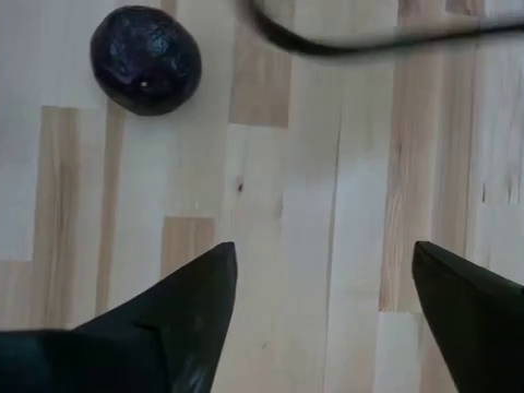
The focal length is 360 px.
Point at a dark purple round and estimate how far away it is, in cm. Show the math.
Location: (143, 48)
Edges: (109, 96), (180, 25)
Apparent span = sqrt((180 - 109)**2 + (96 - 25)**2) = 100 px
Actual span ~ 6.3 cm
Depth = focal length * actual span / apparent span = 360 * 6.3 / 100 = 22.7 cm
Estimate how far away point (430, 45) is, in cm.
30.2
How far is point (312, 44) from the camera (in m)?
0.28
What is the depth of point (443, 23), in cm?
30.4
